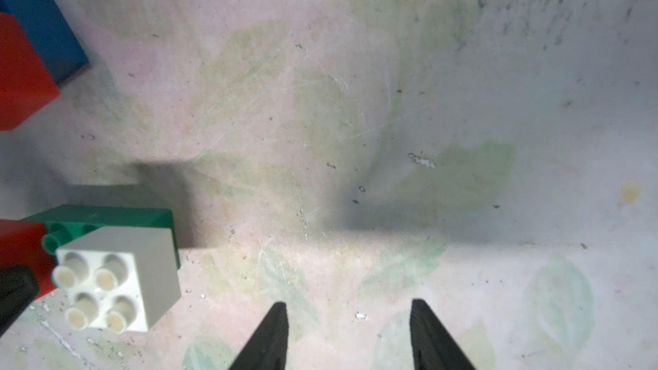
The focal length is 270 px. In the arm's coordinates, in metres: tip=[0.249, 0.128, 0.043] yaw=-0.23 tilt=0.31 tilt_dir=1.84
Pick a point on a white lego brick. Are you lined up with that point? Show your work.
White lego brick: at (115, 272)
Going straight down, the gripper lands at: (352, 259)
Error right in the picture: about -0.081 m
Error up in the picture: about 0.012 m (measured parallel to the ground, though from here the point appears below the landing spot)
Picture right, in the arm's axes = (cos(yaw), sin(yaw)) = (cos(-0.23), sin(-0.23)) = (0.974, -0.228)
Picture up, in the arm's axes = (-sin(yaw), cos(yaw)) = (0.228, 0.974)
Move = error right * picture right + error up * picture up = -0.081 * (0.974, -0.228) + 0.012 * (0.228, 0.974) = (-0.076, 0.030) m
Goal = tip + move = (0.249, 0.128) + (-0.076, 0.030) = (0.173, 0.158) m
Distance to move = sqrt((-0.076)^2 + 0.030^2) = 0.082 m
Lined up (within 0.02 m)? 0.082 >= 0.02, so no
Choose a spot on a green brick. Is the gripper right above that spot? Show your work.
Green brick: at (68, 221)
Going straight down, the gripper lands at: (352, 259)
Error right in the picture: about -0.124 m
Error up in the picture: about 0.019 m
Picture right, in the arm's axes = (cos(yaw), sin(yaw)) = (cos(-0.23), sin(-0.23)) = (0.974, -0.228)
Picture up, in the arm's axes = (-sin(yaw), cos(yaw)) = (0.228, 0.974)
Move = error right * picture right + error up * picture up = -0.124 * (0.974, -0.228) + 0.019 * (0.228, 0.974) = (-0.116, 0.047) m
Goal = tip + move = (0.249, 0.128) + (-0.116, 0.047) = (0.133, 0.175) m
Distance to move = sqrt((-0.116)^2 + 0.047^2) = 0.125 m
Lined up (within 0.02 m)? 0.125 >= 0.02, so no
